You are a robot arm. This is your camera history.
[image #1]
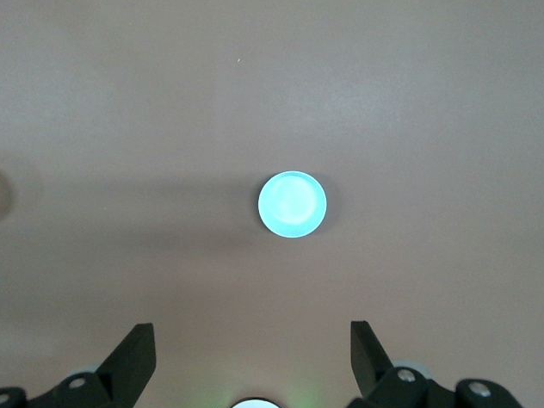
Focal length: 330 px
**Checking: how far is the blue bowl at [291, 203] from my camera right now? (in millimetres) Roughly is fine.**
~617 mm

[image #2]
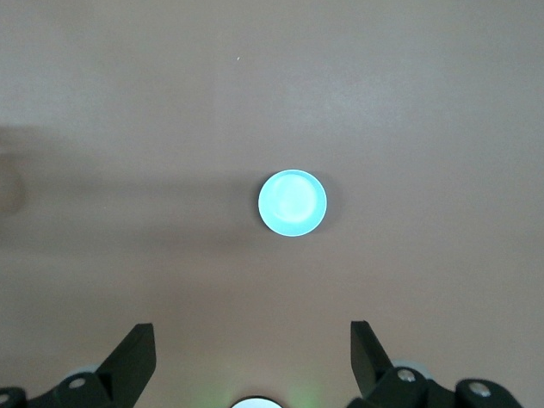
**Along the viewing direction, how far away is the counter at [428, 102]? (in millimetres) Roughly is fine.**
~582 mm

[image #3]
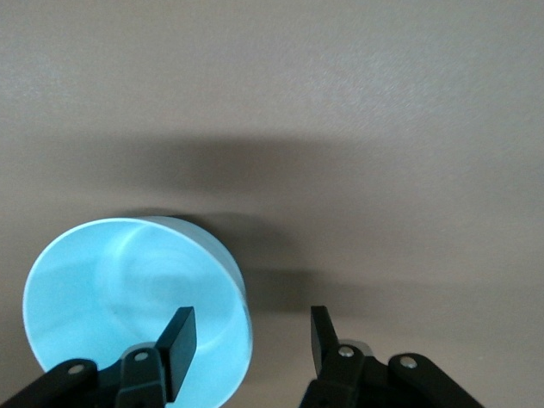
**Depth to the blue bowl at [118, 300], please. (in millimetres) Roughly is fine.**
~200 mm

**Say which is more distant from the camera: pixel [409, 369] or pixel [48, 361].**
pixel [48, 361]

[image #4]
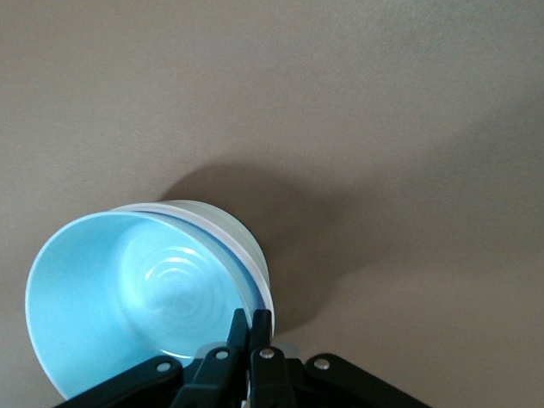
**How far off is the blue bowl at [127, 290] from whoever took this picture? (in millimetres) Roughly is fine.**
~201 mm

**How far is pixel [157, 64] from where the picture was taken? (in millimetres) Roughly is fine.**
~192 mm

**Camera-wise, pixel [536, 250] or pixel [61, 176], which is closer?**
pixel [536, 250]

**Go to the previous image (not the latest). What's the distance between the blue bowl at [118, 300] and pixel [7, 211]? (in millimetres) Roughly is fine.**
~95 mm

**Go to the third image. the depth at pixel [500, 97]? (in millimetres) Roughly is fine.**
~171 mm

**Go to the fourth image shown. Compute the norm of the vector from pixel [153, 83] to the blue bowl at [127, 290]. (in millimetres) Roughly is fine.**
~124 mm

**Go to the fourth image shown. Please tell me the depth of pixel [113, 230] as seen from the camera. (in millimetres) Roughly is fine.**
~177 mm

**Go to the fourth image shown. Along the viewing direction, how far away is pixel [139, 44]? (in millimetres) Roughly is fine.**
~190 mm

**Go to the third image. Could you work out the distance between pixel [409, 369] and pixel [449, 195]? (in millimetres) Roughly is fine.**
~114 mm

